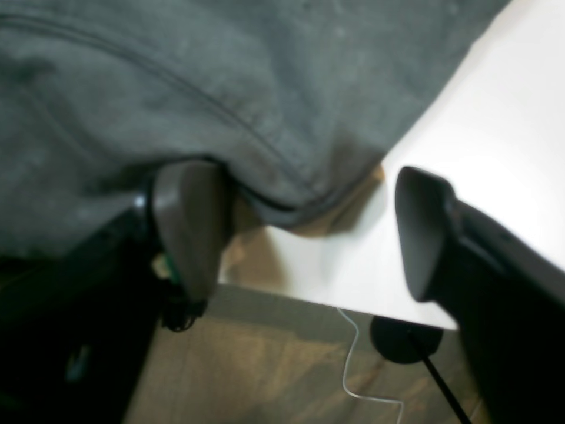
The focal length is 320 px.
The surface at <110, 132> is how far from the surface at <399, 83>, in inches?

approx. 3.5 inches

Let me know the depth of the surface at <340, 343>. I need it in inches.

approx. 38.0 inches

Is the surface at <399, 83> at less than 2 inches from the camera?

no

